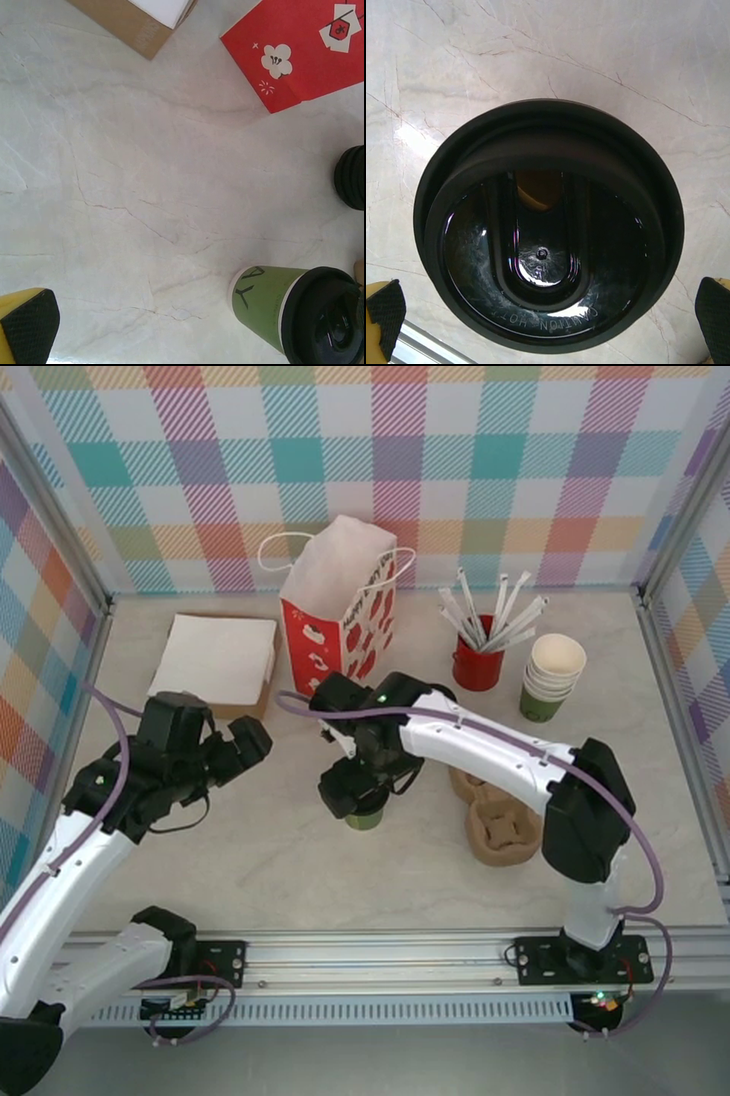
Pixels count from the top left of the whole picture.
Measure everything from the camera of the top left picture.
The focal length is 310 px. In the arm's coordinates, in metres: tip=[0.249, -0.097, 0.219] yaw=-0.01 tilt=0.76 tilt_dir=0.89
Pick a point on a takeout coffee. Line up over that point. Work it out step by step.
Takeout coffee: pixel (264, 300)
Where the gripper would land: (89, 252)
Offset right in the picture ≈ 0.131 m
Offset up in the picture ≈ -0.043 m
Picture right, in the arm's axes = (cos(yaw), sin(yaw)) = (cos(-0.01), sin(-0.01)) = (1.000, -0.010)
Picture up, in the arm's axes = (-sin(yaw), cos(yaw)) = (0.010, 1.000)
Move = offset right × picture right + offset up × picture up = 0.131 × (1.000, -0.010) + (-0.043) × (0.010, 1.000) = (0.131, -0.044) m
New position = tip + move = (0.249, -0.097) + (0.131, -0.044) = (0.380, -0.141) m
Length of the move = √(0.131² + (-0.044)²) = 0.138 m
Lined up before the move (within 0.02 m)? 0.138 ≥ 0.02, so no
